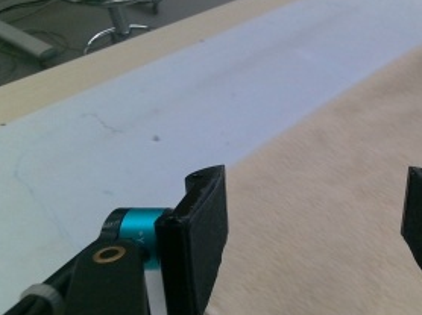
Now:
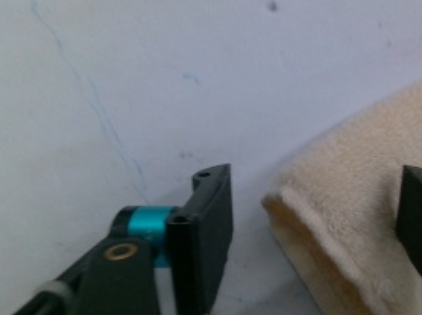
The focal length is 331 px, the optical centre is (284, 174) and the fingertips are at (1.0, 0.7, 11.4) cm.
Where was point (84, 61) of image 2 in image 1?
[46, 197]
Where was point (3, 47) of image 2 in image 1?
[1, 201]
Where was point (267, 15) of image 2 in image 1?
[153, 144]
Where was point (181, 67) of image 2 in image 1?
[100, 187]
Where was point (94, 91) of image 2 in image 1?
[53, 213]
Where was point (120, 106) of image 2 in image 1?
[68, 218]
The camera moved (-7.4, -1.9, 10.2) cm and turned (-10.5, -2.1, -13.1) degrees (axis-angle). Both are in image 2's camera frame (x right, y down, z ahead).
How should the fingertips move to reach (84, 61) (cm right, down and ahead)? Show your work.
In image 1: (46, 197)
Lens distortion: small
Corrected for the turn = (46, 197) rotated by (10.5, 2.1, 13.1) degrees = (67, 84)
Parallax in y = 84 - 61 = 23 px
Pixels from centre = 84 - 174 = -90 px
Depth = (focal length * move down - pixels from centre * move ahead) / parallax = (331 * (-1.9) - (-90) * 10.2) / 23 = (-628.9 - (-918)) / 23 = 289.1 / 23 = 12.6 cm
Right of the camera = (x - centre x) * depth / focal length = (84 - 284) * 12.6 / 331 = -7.6 cm
Down from the camera = (y - centre y) * depth / focal length = (61 - 174) * 12.6 / 331 = -4.3 cm
Offset = (right, down, depth) - fingertips = (-7.6, -4.3, 12.6) - (1.0, 0.7, 11.4) = (-8.6, -5.0, 1.2) cm
Between the fingers? no
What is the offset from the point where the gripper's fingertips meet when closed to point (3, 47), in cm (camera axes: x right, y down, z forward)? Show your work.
In image 1: (1, 201)
Lens distortion: small
Corrected for the turn = (1, 201) rotated by (10.5, 2.1, 13.1) degrees = (24, 78)
Parallax in y = 78 - 47 = 31 px
Pixels from centre = 78 - 174 = -96 px
Depth = (focal length * move down - pixels from centre * move ahead) / parallax = (331 * (-1.9) - (-96) * 10.2) / 31 = (-628.9 - (-979.2)) / 31 = 350.3 / 31 = 11.3 cm
Right of the camera = (x - centre x) * depth / focal length = (3 - 284) * 11.3 / 331 = -9.6 cm
Down from the camera = (y - centre y) * depth / focal length = (47 - 174) * 11.3 / 331 = -4.3 cm
Offset = (right, down, depth) - fingertips = (-9.6, -4.3, 11.3) - (1.0, 0.7, 11.4) = (-10.6, -5.0, -0.1) cm
Between the fingers? no
